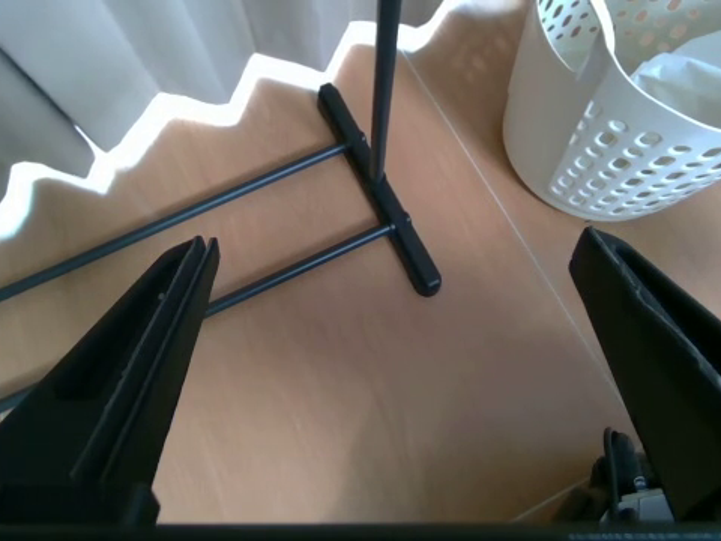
distance camera point 320,251
(in millimetres)
=> It's roughly 785 mm from the lens.
Could you check if point 75,170 is closer to the camera than 360 mm? Return a boolean.
=> False
Estimate the true distance between point 582,326 and point 305,220. (in millimetres)
=> Roughly 465 mm in a straight line.
Report the depth value at point 305,220. (in millimetres)
=> About 812 mm from the camera.
Need depth of point 586,35 from the camera. (in millimetres)
=> Approximately 821 mm.
camera to point 433,314 distance pls
(in millimetres)
=> Approximately 767 mm.
Depth reading at point 582,326? (in millimetres)
=> About 757 mm from the camera.
Along the viewing direction, how far away is point 86,304? (in millimetres)
=> I'd estimate 770 mm.
